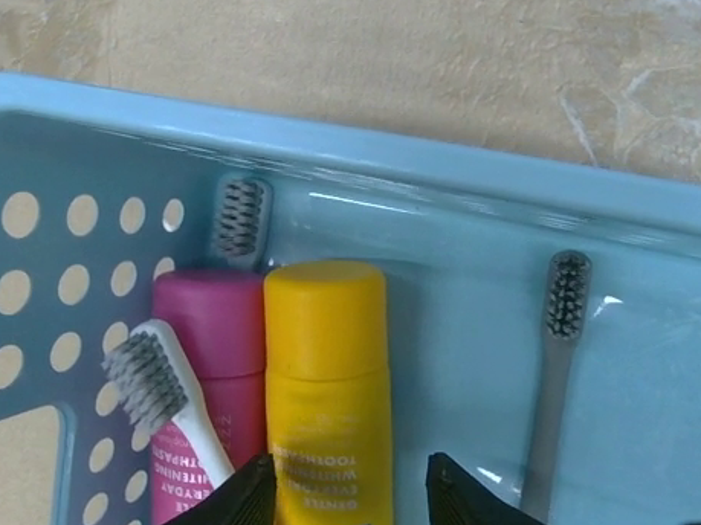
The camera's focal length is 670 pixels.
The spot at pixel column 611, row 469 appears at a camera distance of 6 in.
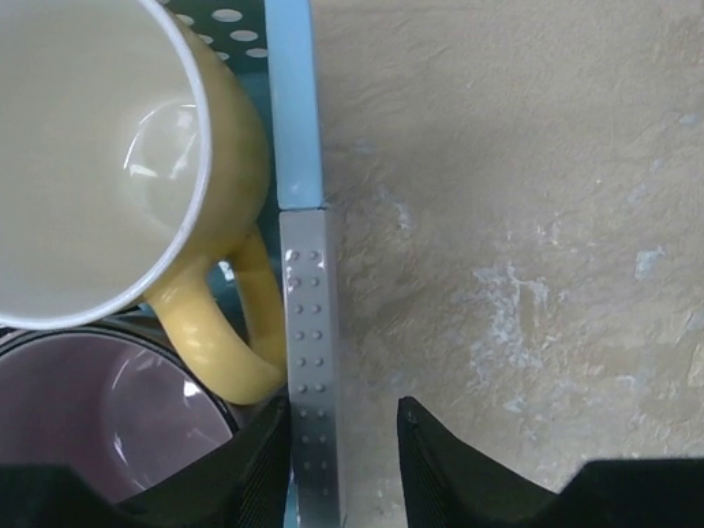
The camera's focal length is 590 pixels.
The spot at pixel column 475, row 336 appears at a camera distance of 9 in.
